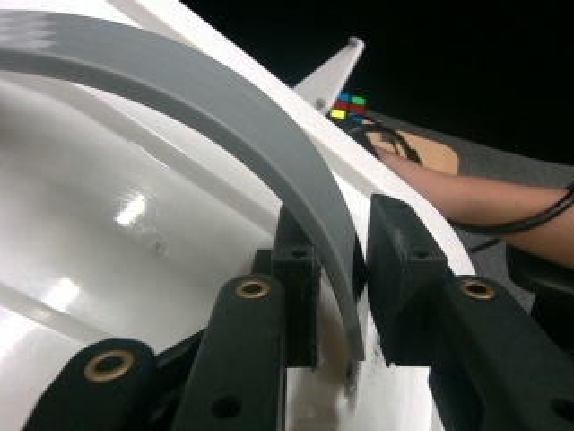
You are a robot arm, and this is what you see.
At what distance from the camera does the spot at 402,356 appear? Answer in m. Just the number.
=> 0.079
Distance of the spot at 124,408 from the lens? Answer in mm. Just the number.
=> 50
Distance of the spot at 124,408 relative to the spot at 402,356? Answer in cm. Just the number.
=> 5.3
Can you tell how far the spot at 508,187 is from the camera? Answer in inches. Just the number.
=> 14.3
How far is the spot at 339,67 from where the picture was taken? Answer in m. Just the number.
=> 0.312
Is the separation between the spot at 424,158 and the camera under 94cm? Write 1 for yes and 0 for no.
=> 1
